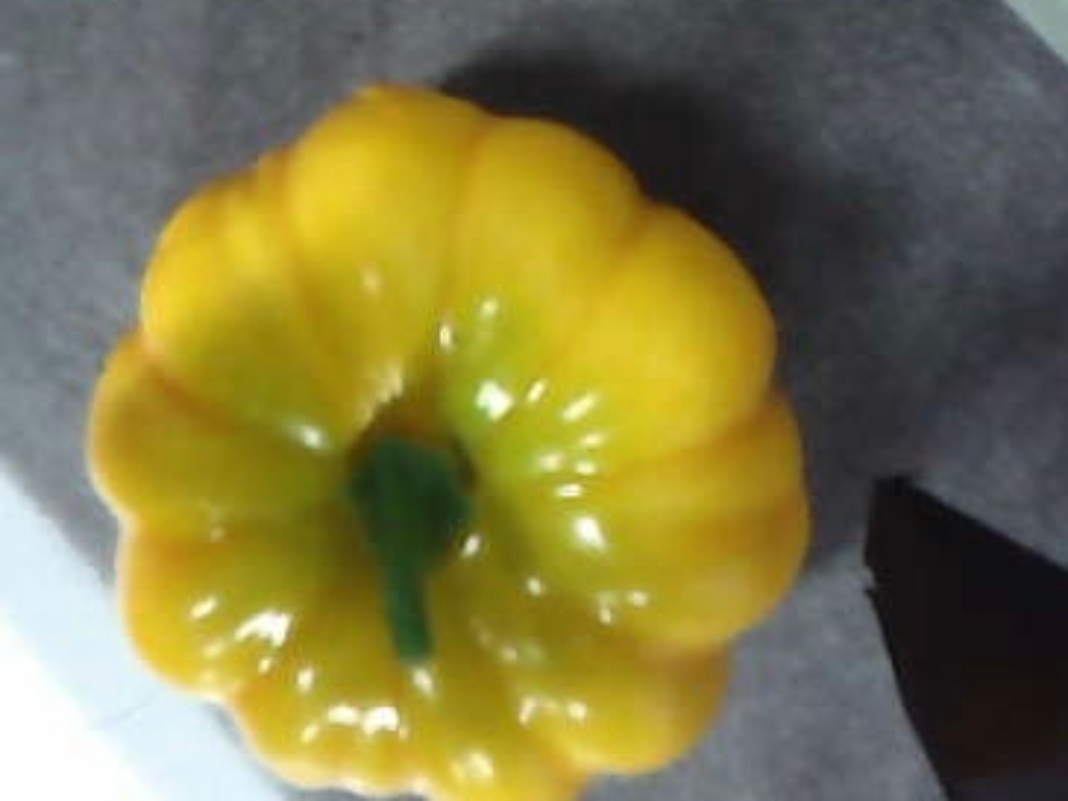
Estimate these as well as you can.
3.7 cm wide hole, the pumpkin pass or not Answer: no
